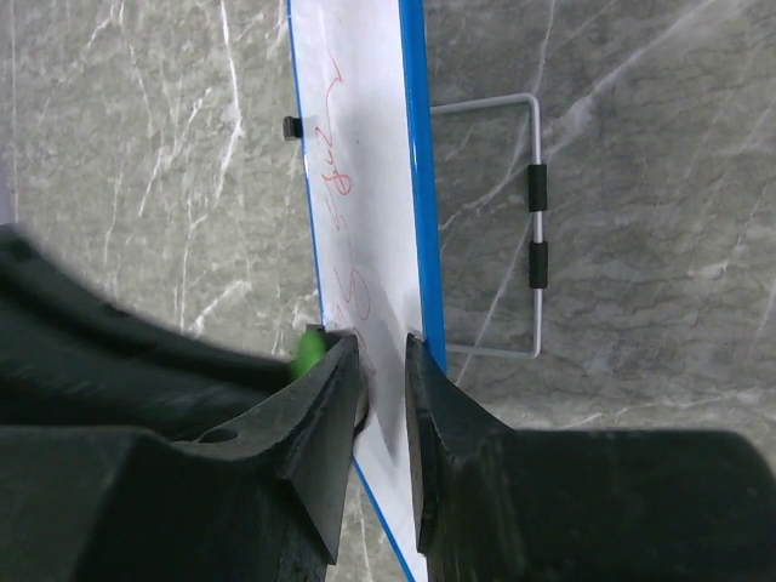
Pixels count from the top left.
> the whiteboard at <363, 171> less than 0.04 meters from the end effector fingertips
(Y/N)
N.
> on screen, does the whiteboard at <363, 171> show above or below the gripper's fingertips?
Above.
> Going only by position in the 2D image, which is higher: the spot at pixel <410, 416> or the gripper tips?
The gripper tips.
